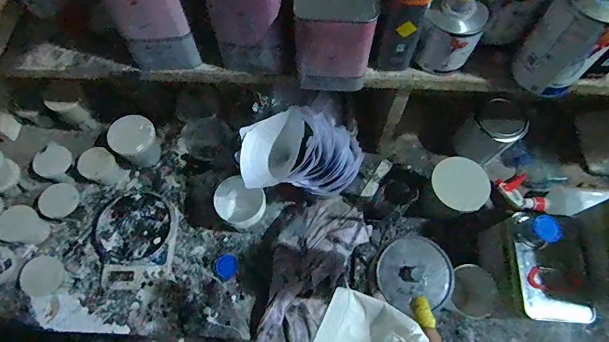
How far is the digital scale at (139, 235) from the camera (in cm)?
76.6
